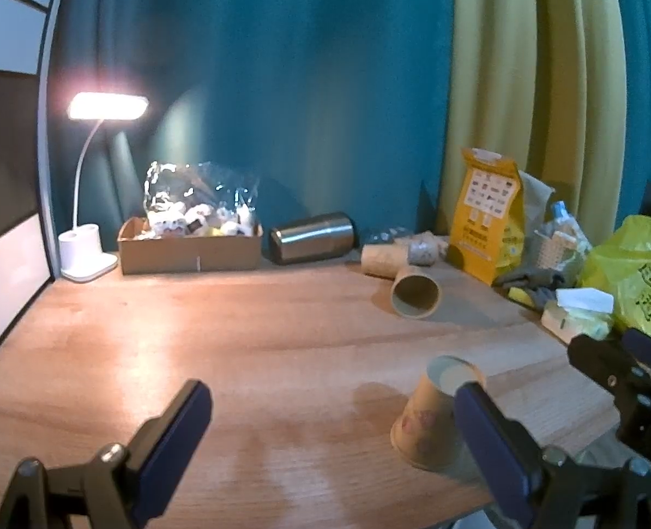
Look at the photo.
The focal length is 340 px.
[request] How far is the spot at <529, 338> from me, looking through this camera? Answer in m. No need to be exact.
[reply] 0.45 m.
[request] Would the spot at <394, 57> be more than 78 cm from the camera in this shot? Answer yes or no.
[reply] No.
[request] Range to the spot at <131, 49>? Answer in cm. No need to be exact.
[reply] 44 cm.
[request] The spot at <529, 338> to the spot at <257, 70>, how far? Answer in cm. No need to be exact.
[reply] 66 cm.
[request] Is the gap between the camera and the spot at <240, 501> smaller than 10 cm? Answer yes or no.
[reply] No.
